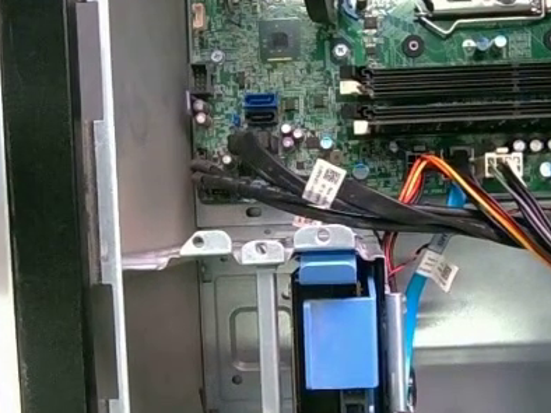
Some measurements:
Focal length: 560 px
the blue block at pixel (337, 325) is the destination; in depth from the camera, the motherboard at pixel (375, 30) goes closer
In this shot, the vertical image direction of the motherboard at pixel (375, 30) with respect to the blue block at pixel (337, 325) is up.
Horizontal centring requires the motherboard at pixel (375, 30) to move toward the left.
